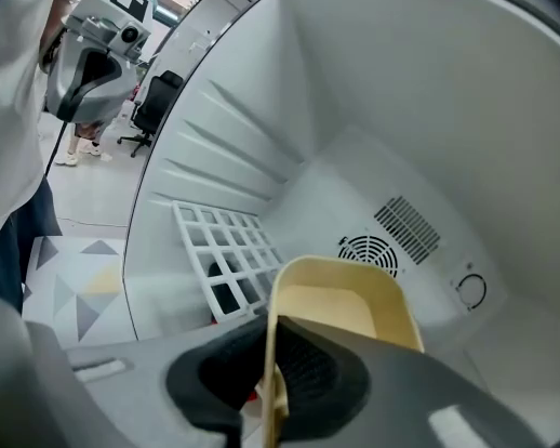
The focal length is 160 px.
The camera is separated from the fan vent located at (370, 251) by 8 in.
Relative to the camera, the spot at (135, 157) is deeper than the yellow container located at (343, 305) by 78 in.
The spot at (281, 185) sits 11 in from the camera.
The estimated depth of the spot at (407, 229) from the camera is 7 in.
